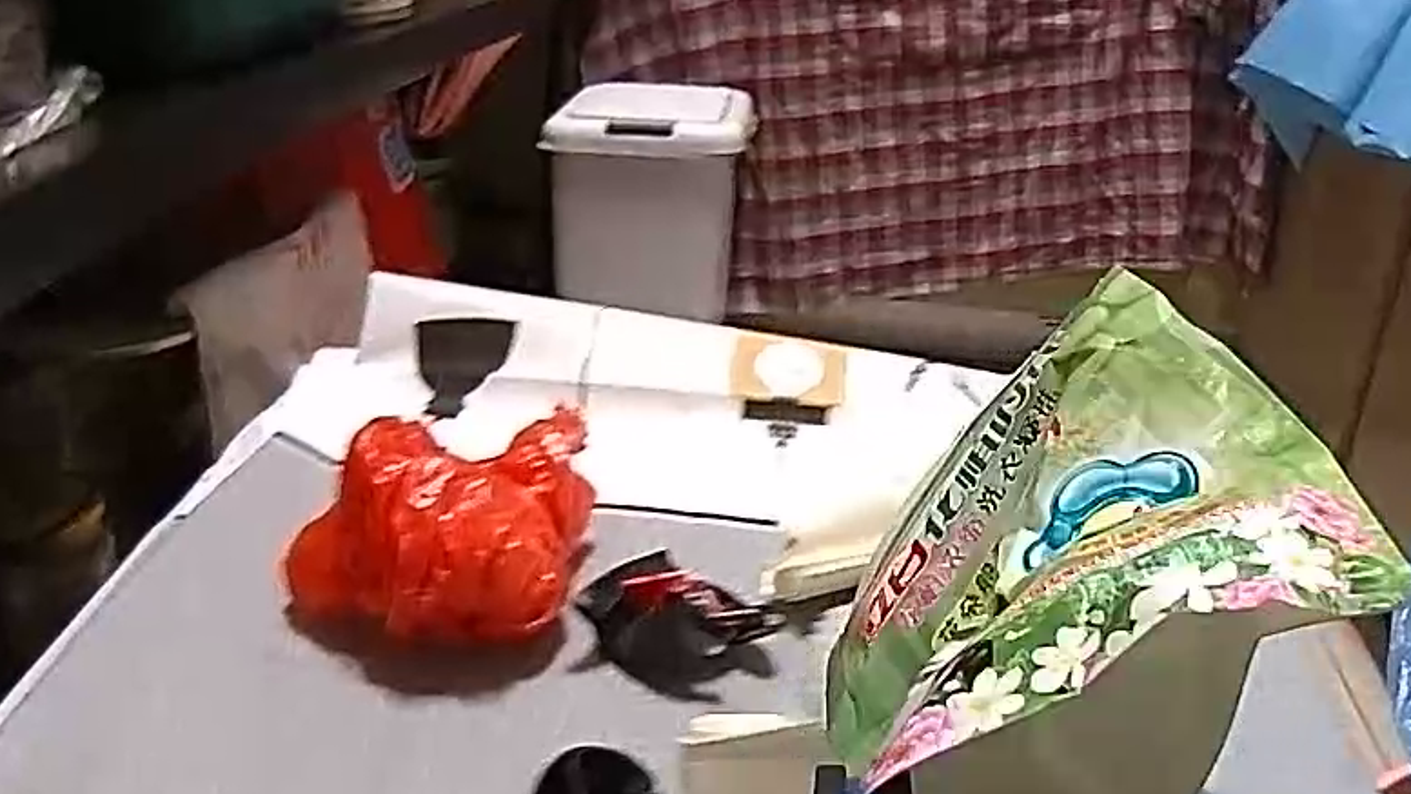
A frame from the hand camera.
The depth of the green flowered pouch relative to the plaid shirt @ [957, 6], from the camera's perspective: closer.
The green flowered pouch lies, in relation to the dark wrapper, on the right side of it in the image.
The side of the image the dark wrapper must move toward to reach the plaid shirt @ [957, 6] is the right.
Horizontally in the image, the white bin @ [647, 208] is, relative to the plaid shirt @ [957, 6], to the left.
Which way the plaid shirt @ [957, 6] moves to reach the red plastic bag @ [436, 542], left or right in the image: left.
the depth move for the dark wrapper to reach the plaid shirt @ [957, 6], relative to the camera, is farther
